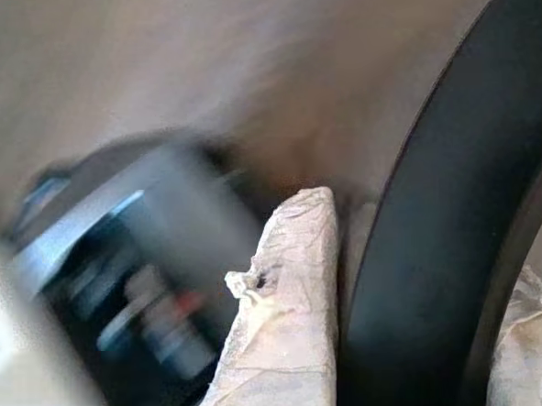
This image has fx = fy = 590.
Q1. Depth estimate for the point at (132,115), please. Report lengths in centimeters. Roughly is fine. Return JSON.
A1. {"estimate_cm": 111}

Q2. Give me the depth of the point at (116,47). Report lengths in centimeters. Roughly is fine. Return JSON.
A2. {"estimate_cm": 109}

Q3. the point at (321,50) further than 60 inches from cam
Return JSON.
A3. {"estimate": false}

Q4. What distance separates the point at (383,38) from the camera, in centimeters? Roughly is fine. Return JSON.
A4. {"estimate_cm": 77}

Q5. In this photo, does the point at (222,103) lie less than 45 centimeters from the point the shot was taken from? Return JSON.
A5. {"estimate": false}

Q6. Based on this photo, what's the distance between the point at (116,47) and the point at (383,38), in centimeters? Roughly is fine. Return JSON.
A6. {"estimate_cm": 52}

